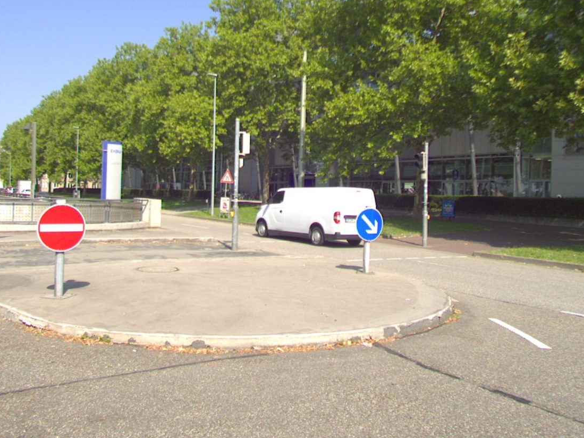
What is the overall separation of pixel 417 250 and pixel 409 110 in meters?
8.10

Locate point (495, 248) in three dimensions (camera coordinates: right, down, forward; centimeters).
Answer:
(700, 95, 1905)

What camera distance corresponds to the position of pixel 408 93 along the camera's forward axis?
23.2 metres

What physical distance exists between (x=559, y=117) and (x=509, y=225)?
13.1 m

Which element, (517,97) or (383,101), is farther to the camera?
(383,101)

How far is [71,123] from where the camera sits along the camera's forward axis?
225ft

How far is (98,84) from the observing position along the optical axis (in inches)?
2209

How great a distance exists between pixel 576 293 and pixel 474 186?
3321cm

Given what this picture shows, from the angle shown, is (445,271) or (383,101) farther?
(383,101)

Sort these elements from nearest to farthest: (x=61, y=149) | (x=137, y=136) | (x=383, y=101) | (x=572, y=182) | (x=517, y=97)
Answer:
(x=517, y=97), (x=383, y=101), (x=572, y=182), (x=137, y=136), (x=61, y=149)

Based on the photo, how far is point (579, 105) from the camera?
16259mm

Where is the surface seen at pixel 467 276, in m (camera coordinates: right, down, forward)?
(3.84, 1.20, 12.10)

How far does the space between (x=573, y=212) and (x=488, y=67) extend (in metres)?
13.2

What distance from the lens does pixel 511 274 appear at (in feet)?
41.6

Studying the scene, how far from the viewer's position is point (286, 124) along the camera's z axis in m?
40.1

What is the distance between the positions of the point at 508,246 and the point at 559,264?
5.19 metres

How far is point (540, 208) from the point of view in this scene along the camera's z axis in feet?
100

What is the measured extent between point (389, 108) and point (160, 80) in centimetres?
3050

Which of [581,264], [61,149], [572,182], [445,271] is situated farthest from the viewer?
[61,149]

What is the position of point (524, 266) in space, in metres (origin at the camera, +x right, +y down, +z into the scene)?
(6.11, 1.19, 14.67)

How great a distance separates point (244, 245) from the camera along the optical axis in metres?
16.9

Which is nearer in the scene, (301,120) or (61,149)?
(301,120)

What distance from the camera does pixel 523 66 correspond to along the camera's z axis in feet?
56.4
